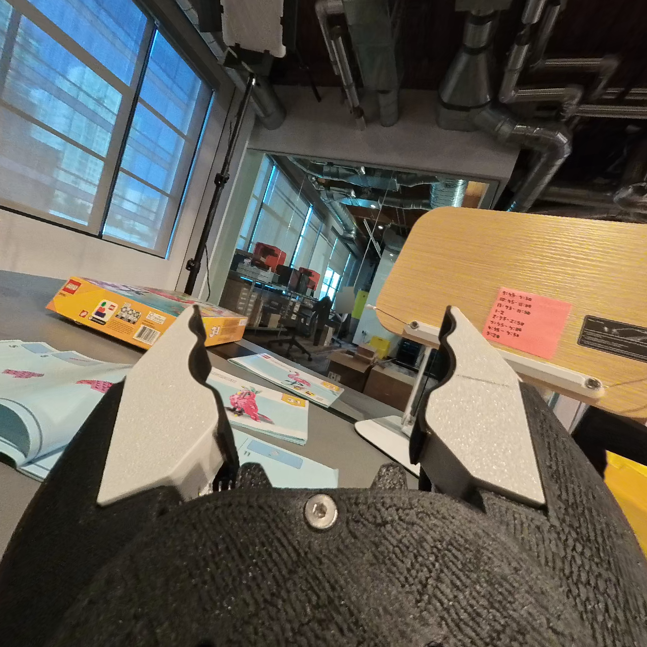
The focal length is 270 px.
* **the set box at pixel column 140, row 311 distance to camera:** 0.40 m
* **point column 53, row 189 distance to camera:** 2.26 m
* **the desk at pixel column 336, row 444 distance to camera:** 0.32 m
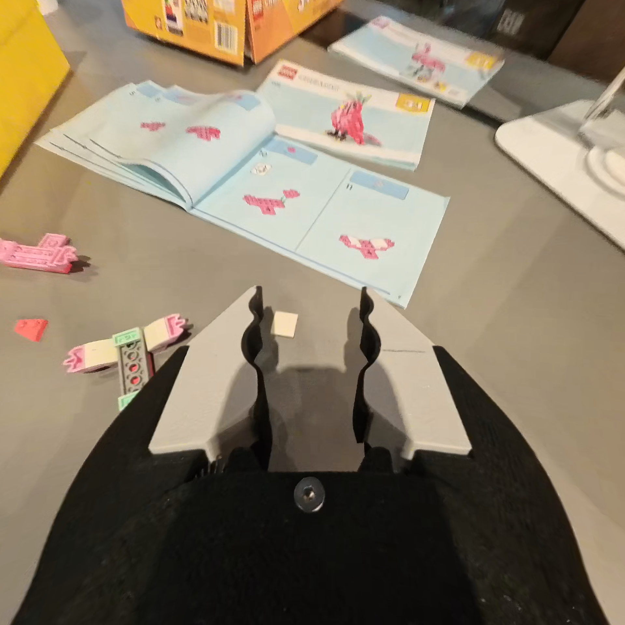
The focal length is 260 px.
* **the pink plate build at pixel column 37, row 253 distance to camera:** 0.20 m
* **the grey table at pixel column 507, row 338 distance to camera:** 0.18 m
* **the winged sub-build at pixel column 128, row 352 distance to camera:** 0.16 m
